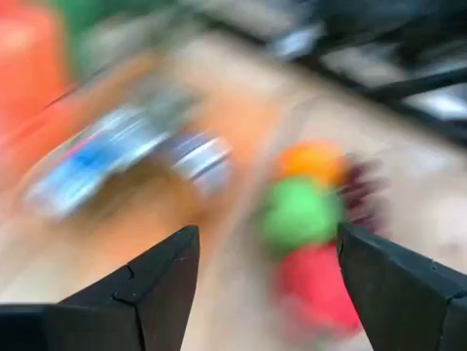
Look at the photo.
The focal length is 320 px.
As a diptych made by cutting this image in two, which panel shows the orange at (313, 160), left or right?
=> Right
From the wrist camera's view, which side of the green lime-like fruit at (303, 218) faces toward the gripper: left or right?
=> Left
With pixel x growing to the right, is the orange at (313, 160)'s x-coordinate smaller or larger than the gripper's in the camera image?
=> Larger
